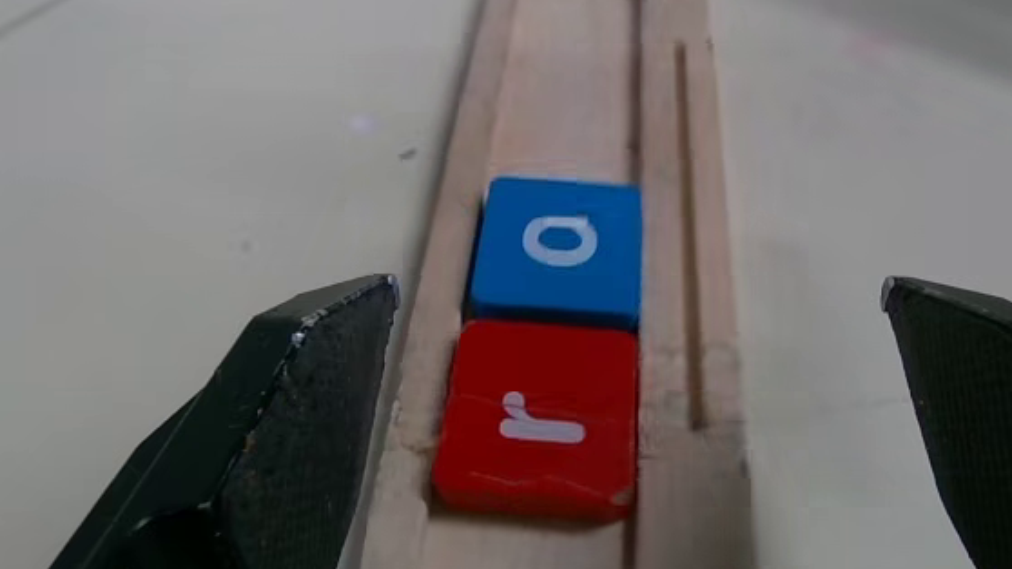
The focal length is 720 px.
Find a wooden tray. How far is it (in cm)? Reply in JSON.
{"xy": [590, 73], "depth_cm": 18.6}
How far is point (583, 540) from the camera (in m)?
0.11
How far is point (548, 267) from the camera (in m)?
0.13
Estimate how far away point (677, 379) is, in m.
0.13
